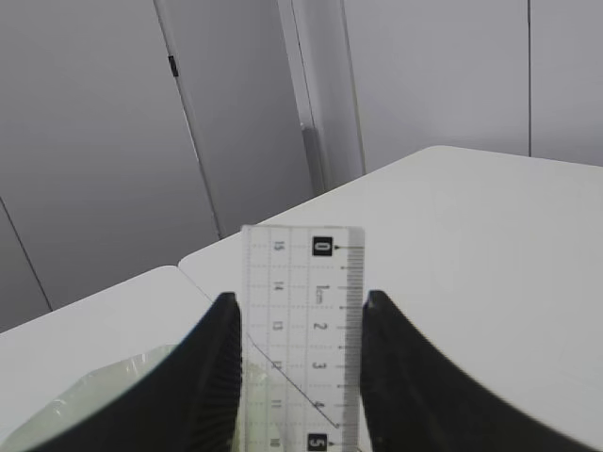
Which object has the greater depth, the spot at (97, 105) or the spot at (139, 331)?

The spot at (97, 105).

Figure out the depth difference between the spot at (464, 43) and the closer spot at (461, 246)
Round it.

30 cm.

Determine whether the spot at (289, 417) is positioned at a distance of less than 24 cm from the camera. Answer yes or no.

Yes.

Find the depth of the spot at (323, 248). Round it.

12 cm.

